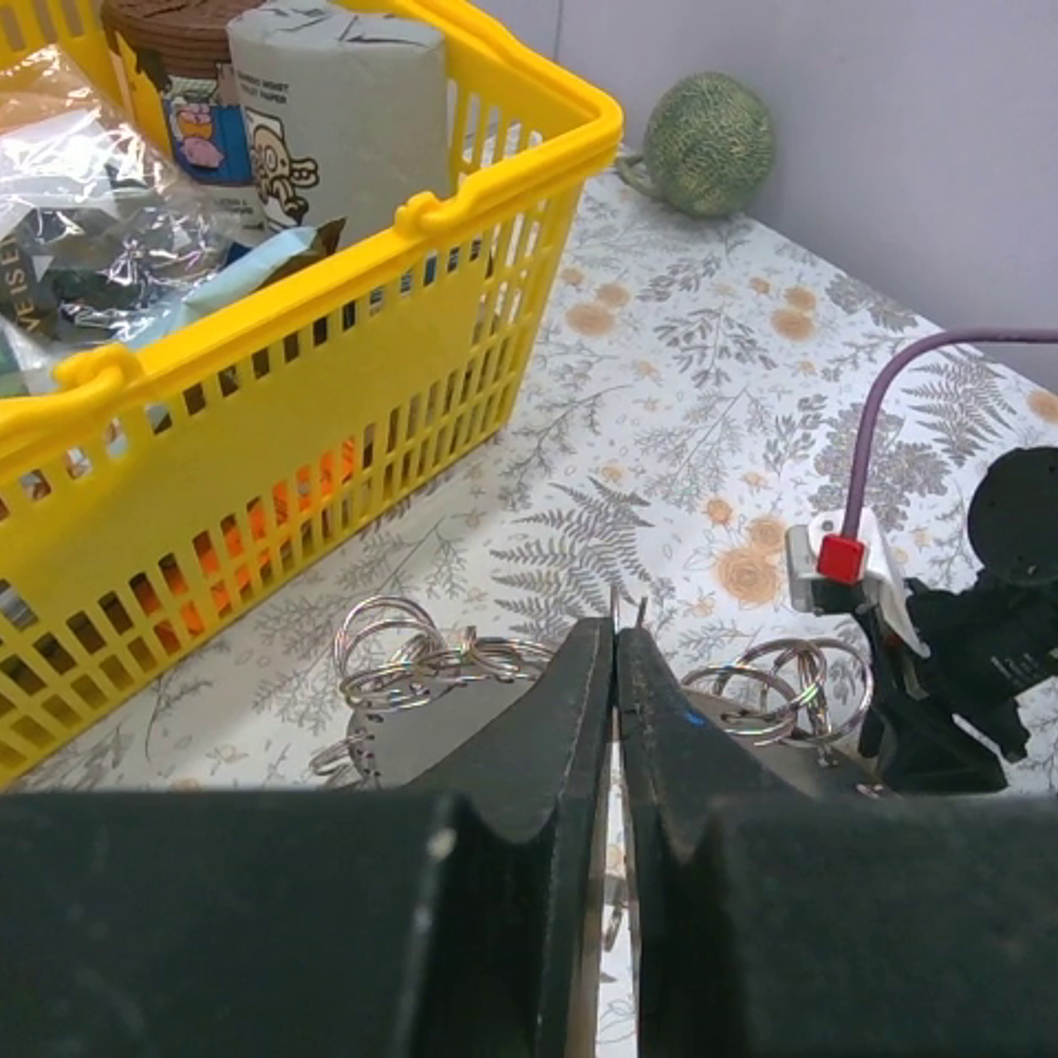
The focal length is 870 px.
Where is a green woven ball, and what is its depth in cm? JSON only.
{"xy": [710, 144], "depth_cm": 74.3}
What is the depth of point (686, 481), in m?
0.630
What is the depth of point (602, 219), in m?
0.800
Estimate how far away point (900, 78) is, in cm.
72.9
